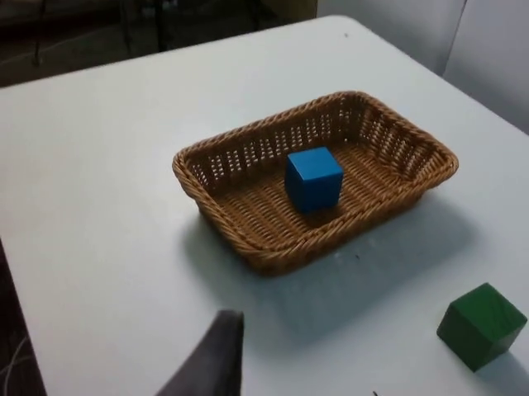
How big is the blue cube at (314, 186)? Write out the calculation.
Actual size ~ 7.1 cm
Edges: (307, 150), (320, 209)
Size in pixels = sqrt((320 - 307)**2 + (209 - 150)**2) = 60 px
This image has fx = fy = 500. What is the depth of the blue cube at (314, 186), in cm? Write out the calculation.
Depth = focal length * actual size / size in pixels = 500 * 7.1 / 60 = 59.2 cm
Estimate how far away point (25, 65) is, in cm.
224.0
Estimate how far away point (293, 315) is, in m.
0.51
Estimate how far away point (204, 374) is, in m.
0.08
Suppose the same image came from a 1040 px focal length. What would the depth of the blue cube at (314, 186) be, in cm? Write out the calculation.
Depth = focal length * actual size / size in pixels = 1040 * 7.1 / 60 = 123.1 cm
